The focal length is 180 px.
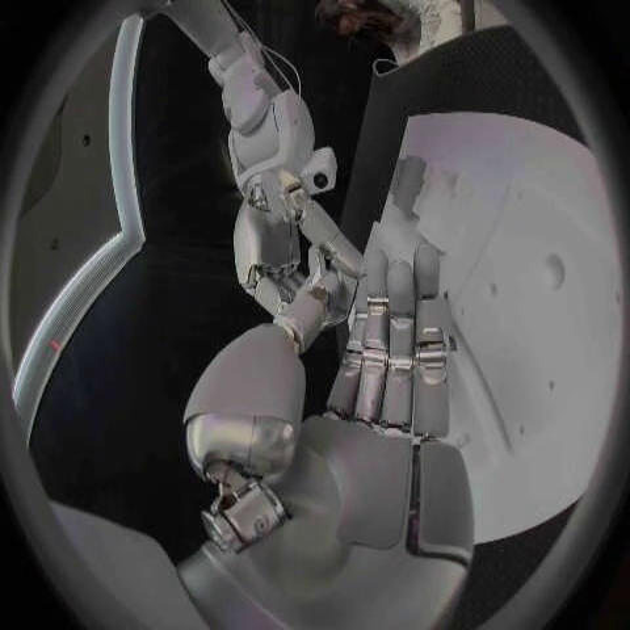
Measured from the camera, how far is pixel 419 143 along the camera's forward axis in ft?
0.553

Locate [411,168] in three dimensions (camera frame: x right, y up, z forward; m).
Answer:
(0.108, 0.136, 0.161)

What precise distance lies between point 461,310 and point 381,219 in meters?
0.209

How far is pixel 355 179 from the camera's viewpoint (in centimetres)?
45.2

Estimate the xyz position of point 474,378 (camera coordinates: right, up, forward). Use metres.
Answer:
(0.124, -0.040, 0.104)

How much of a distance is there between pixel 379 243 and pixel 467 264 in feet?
0.557

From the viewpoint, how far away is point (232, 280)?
117.7 centimetres

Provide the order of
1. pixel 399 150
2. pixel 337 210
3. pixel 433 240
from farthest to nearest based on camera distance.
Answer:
pixel 337 210 > pixel 399 150 > pixel 433 240

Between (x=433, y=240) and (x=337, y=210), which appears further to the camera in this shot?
(x=337, y=210)

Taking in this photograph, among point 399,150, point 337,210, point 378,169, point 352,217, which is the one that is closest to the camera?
point 399,150

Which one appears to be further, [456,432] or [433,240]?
[433,240]

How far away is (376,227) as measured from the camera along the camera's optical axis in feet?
0.955

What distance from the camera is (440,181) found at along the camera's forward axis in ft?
0.438

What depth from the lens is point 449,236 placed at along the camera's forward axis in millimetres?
134

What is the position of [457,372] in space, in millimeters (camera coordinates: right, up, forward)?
(119, -38, 120)

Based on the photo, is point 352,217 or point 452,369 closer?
point 452,369

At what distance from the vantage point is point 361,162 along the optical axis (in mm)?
402

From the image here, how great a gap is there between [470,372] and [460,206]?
114 millimetres

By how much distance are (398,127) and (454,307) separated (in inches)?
11.16

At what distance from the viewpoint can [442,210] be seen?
133 mm

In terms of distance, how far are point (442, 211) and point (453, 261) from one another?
0.039 meters

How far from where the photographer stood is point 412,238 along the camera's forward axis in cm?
19.9

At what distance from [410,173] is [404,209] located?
3.6 centimetres
